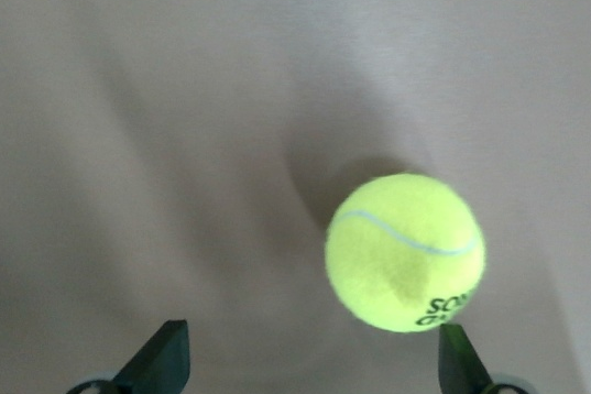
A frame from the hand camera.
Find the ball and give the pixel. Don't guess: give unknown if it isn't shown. (x=405, y=252)
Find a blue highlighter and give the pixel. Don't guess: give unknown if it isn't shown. unknown
